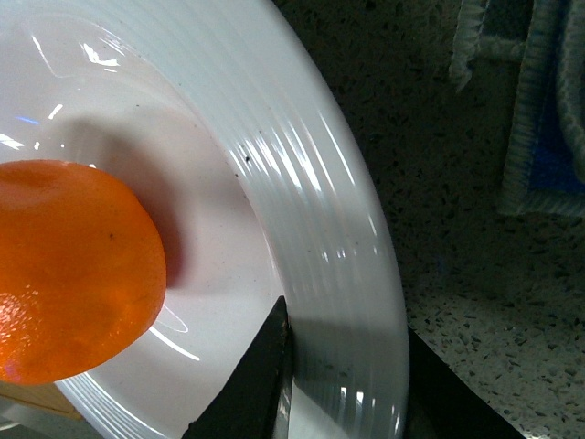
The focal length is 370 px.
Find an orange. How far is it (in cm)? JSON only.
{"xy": [74, 275], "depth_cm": 9.7}
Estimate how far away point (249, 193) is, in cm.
7.4
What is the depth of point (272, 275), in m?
0.12
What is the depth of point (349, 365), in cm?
7.6
